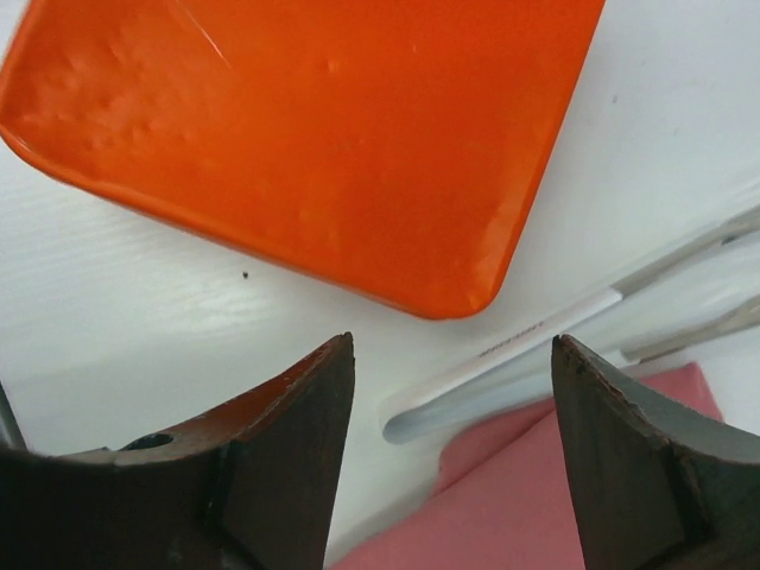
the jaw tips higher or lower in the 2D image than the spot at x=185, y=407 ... higher
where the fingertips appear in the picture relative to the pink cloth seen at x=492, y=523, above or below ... above
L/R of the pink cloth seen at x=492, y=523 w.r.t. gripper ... right
